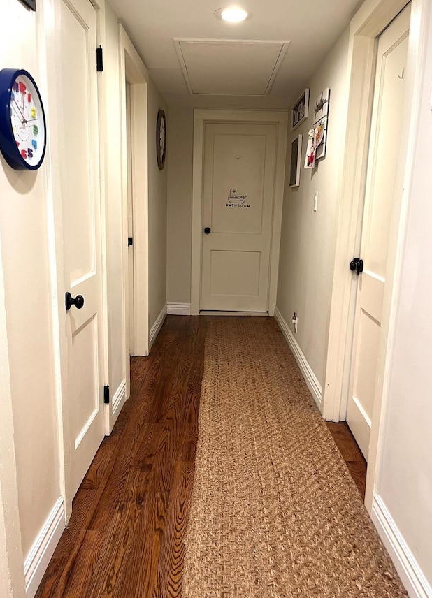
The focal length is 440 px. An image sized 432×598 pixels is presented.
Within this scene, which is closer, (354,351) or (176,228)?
(354,351)

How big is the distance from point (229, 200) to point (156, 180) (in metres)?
1.14

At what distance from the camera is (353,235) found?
2366 mm

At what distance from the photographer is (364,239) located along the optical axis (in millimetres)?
2300

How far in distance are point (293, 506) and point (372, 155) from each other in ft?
5.58

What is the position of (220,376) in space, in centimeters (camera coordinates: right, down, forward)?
(3, 55, 317)

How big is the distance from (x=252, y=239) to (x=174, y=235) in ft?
2.78

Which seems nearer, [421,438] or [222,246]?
[421,438]

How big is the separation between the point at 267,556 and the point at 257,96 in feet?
11.5

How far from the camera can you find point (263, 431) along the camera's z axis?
7.97 feet

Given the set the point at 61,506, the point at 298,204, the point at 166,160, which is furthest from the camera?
the point at 166,160

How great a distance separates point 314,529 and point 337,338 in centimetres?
108

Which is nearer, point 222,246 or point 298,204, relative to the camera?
point 298,204

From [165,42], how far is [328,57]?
0.99m

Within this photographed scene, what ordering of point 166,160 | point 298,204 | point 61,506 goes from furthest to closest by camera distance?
point 166,160 → point 298,204 → point 61,506

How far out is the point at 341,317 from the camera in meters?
2.45

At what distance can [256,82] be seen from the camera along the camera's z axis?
3.41 metres

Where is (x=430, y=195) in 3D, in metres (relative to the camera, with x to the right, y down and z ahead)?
(0.64, -0.31, 1.33)

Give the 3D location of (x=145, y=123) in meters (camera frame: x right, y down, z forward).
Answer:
(-0.50, -1.25, 3.16)

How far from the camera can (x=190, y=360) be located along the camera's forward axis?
3486 millimetres

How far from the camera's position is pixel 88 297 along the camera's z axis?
1925 millimetres

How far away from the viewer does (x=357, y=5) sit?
2068mm

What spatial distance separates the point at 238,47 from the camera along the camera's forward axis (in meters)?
2.65
